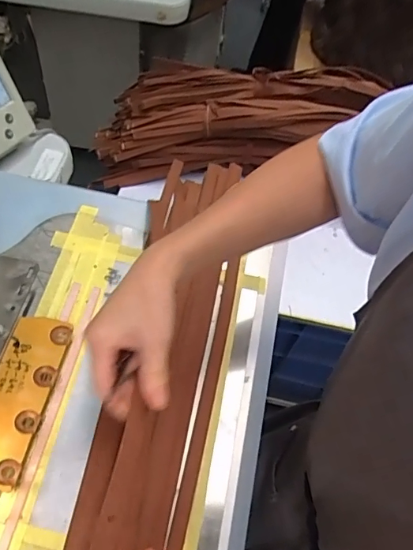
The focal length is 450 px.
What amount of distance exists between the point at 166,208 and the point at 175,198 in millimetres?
19

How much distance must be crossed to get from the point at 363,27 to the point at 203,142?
0.447m

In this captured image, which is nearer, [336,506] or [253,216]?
[336,506]

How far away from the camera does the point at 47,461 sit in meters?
0.421

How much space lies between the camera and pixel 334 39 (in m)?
1.219

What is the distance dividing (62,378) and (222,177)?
0.392 meters

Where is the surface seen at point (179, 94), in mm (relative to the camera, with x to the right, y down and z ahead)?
(-72, -412, 1127)

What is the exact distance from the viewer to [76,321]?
1.688 feet

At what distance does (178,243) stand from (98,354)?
11.1cm

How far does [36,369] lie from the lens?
44.9cm

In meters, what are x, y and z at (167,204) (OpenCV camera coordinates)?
(-0.060, -0.092, 0.650)

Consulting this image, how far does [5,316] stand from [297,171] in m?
0.328

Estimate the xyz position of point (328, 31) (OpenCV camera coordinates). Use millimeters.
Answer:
(302, -609, 1295)

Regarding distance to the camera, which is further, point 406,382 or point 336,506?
point 336,506

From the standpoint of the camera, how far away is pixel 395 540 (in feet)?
0.829

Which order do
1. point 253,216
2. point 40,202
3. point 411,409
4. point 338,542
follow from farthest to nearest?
point 40,202 > point 253,216 > point 338,542 > point 411,409

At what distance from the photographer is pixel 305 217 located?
43.9cm

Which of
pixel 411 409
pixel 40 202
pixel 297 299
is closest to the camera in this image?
pixel 411 409

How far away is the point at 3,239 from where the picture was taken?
638 mm

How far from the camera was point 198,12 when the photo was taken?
1614mm

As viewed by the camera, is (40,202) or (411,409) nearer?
(411,409)

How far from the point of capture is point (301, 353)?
1.090 metres

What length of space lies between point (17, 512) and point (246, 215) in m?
0.346
